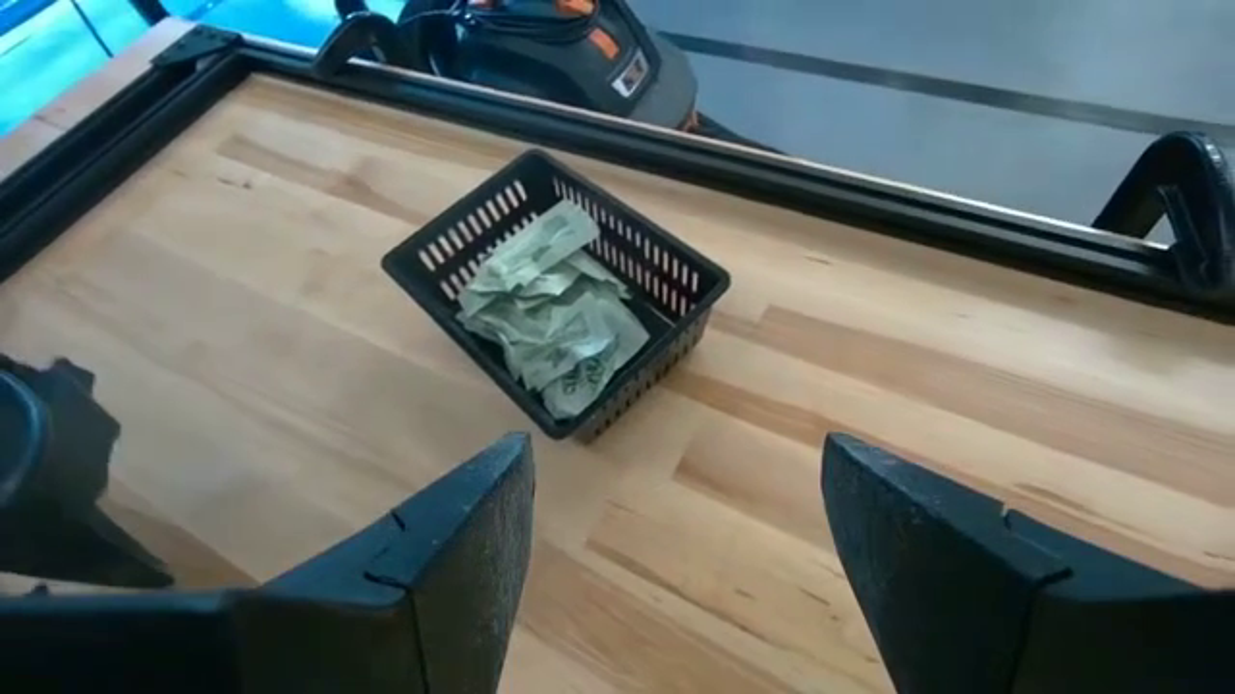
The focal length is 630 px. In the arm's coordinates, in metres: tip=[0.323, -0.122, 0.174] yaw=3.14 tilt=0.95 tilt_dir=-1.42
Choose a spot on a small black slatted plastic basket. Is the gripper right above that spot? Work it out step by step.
Small black slatted plastic basket: pixel (676, 280)
Spot straight below the gripper: (750, 630)
Error right in the picture ≈ -0.019 m
Error up in the picture ≈ 0.162 m
Picture right, in the arm's axes = (cos(yaw), sin(yaw)) = (cos(3.14), sin(3.14)) = (-1.000, 0.002)
Picture up, in the arm's axes = (-sin(yaw), cos(yaw)) = (-0.002, -1.000)
Move = error right × picture right + error up × picture up = -0.019 × (-1.000, 0.002) + 0.162 × (-0.002, -1.000) = (0.019, -0.162) m
New position = tip + move = (0.323, -0.122) + (0.019, -0.162) = (0.342, -0.284) m
Length of the move = √(0.019² + (-0.162)²) = 0.163 m
Lined up (within 0.02 m)? 0.163 ≥ 0.02, so no
